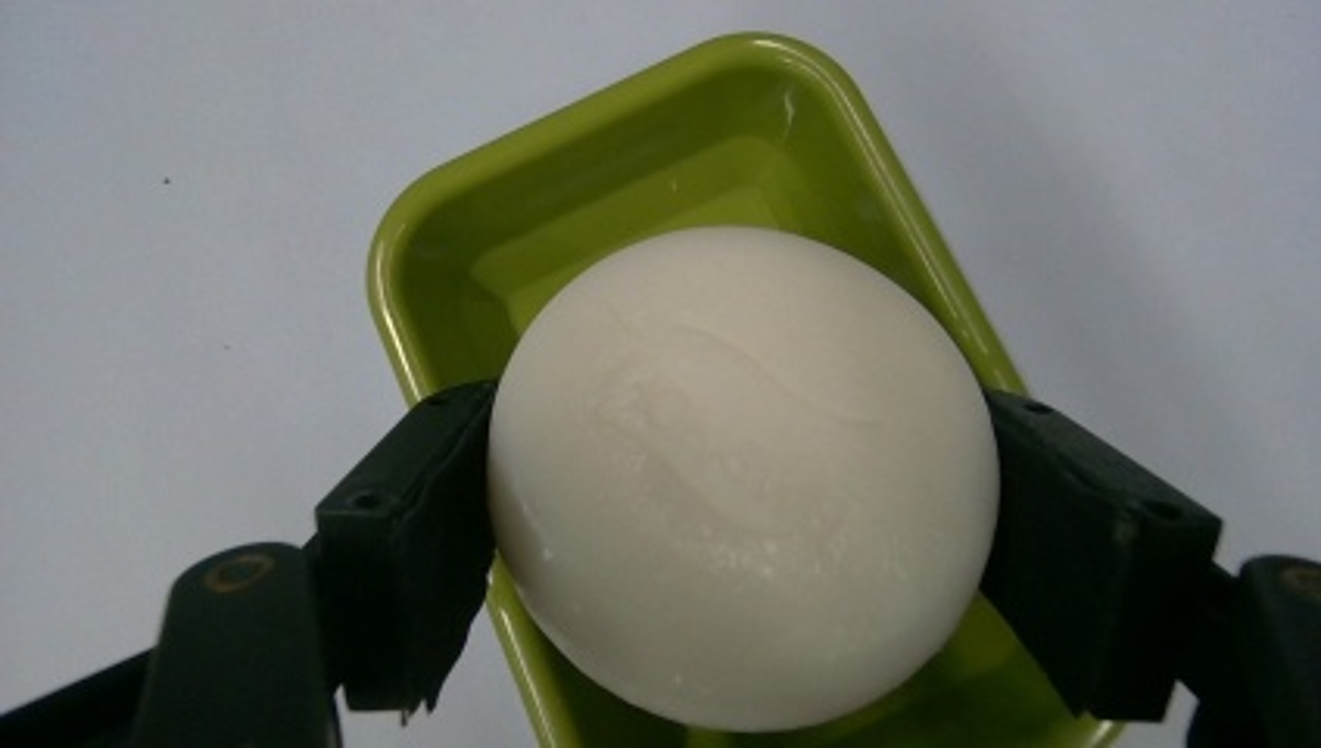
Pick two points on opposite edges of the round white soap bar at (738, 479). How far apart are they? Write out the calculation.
Actual size ~ 5.5 cm
Opposite edges: (490, 479), (995, 479)
Size in the image = 995 - 490 = 505 px
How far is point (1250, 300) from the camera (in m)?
0.138
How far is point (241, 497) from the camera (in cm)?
15.1
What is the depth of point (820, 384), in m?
0.069
